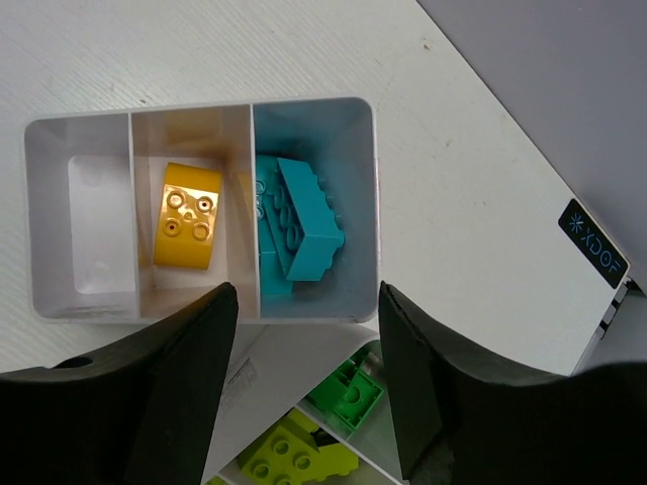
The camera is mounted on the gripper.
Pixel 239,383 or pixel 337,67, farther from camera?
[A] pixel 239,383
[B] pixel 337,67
[B]
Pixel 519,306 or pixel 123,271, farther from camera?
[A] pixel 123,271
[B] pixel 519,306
[B]
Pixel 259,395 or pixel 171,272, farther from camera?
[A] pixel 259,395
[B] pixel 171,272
[B]
